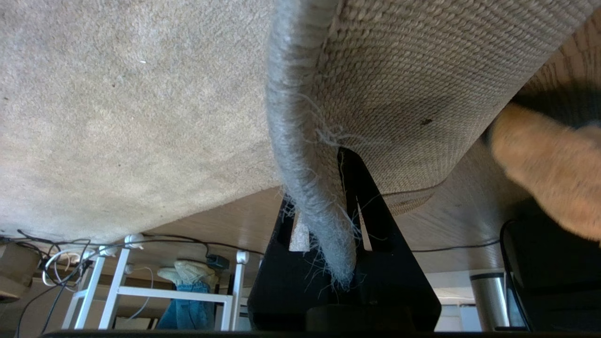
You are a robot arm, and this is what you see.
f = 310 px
The camera is separated from pixel column 74, row 244 by 42 inches.
Of pixel column 55, row 44 and pixel column 30, row 181, the one sitting further away is pixel column 30, row 181.
Between the steel bin near column 488, row 296 and pixel column 147, row 270, the nearer to the camera turns out to be the steel bin near column 488, row 296.
